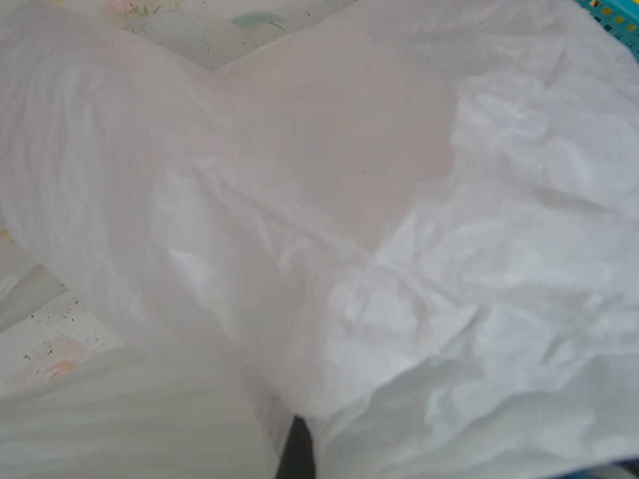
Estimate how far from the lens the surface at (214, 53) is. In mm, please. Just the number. 349
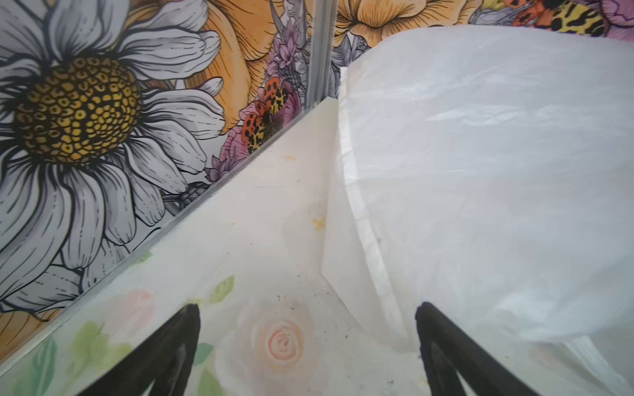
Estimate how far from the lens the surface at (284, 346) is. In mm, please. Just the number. 205
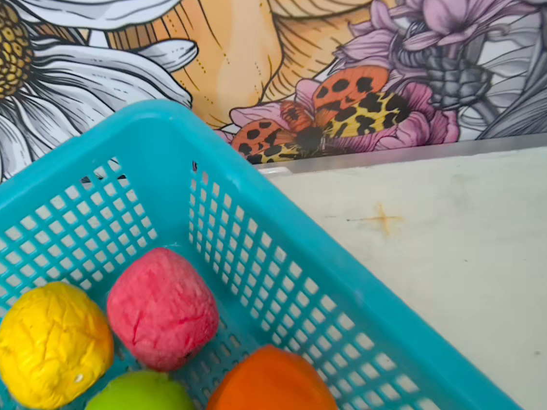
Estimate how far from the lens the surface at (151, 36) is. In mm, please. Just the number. 220
